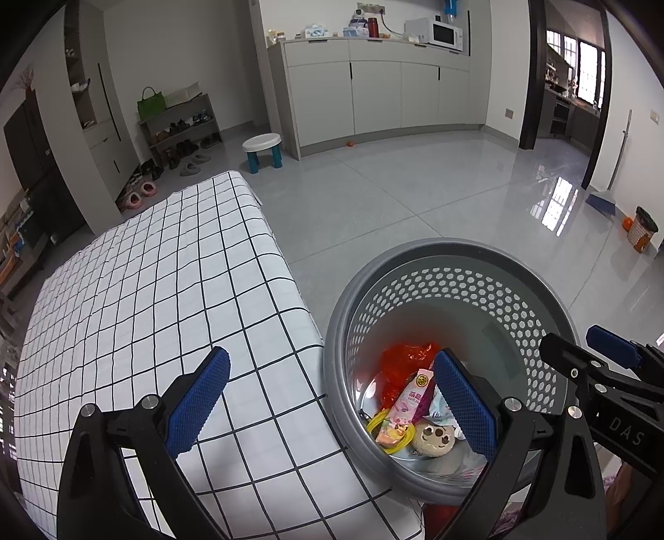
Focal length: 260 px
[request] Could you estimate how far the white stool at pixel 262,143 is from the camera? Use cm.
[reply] 138.1 centimetres
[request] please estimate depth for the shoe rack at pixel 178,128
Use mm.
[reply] 1963 millimetres
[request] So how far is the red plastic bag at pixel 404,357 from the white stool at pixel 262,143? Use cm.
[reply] 150.5 centimetres
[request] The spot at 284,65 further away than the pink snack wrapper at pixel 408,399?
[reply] yes
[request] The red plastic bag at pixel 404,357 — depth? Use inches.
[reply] 13.5 inches
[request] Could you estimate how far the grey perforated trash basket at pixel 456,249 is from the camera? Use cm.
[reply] 26.4 centimetres
